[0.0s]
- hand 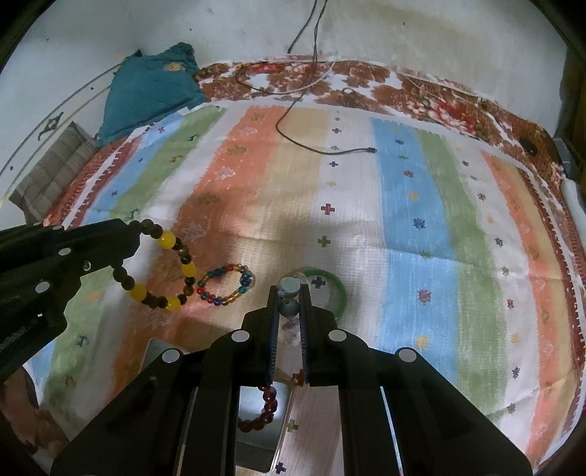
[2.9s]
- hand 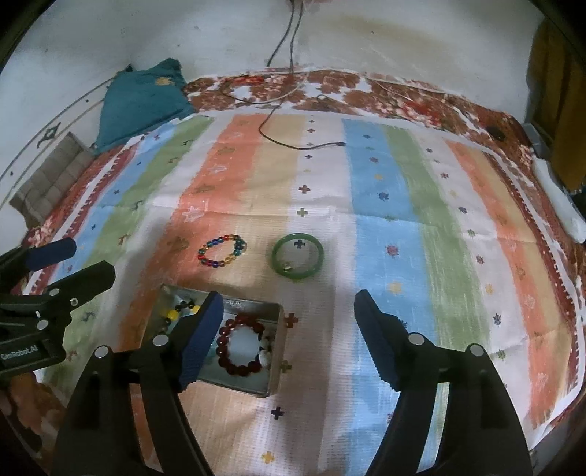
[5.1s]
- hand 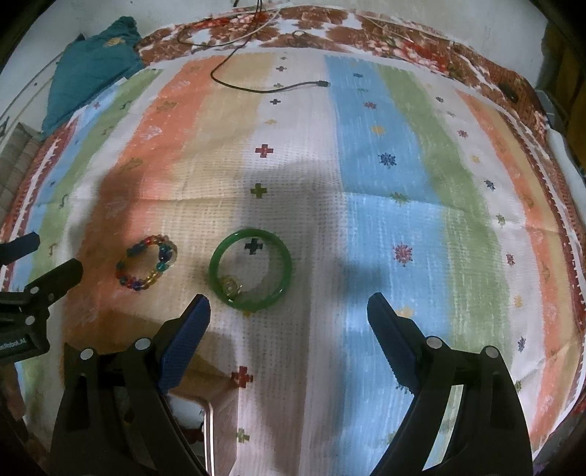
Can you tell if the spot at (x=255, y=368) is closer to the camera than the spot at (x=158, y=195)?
yes
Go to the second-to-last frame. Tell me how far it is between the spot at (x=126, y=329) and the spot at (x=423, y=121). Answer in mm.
947 millimetres
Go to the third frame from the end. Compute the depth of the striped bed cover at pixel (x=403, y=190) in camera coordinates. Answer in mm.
342 millimetres
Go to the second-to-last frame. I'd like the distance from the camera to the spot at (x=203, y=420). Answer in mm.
177 millimetres
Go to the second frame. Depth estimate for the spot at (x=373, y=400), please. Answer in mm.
192 millimetres
